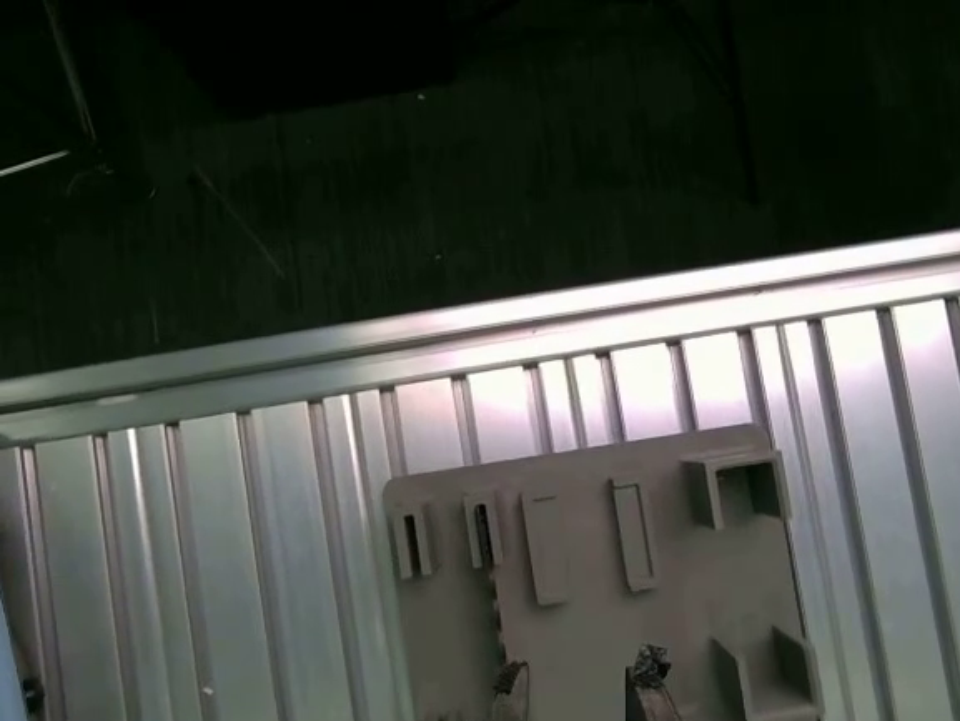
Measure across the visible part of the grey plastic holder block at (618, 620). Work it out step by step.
True size ≈ 20.7 cm
Edge pixels: (408, 653), (796, 594)
Size in the image = √((796 - 408)² + (653 - 594)²) = 392 px
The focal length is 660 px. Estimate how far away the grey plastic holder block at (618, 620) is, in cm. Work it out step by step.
Depth = focal length × true size / size in the image = 660 × 20.7 / 392 = 34.9 cm
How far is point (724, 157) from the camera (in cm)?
121.9
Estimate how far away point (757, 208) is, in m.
1.21
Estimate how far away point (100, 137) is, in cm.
119.0
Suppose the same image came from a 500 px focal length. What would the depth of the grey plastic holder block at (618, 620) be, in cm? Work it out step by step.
Depth = focal length × true size / size in the image = 500 × 20.7 / 392 = 26.4 cm
